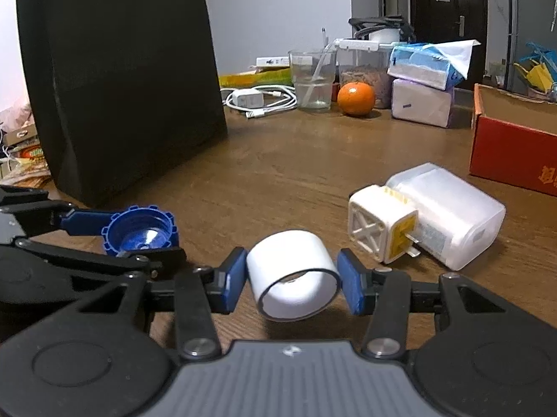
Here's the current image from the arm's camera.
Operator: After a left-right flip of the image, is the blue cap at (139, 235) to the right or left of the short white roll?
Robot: Right.
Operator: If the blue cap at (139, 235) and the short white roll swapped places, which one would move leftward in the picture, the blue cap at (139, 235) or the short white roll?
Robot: The short white roll.
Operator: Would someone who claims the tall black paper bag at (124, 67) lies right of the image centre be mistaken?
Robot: Yes.
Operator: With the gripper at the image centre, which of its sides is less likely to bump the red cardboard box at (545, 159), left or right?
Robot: Left.
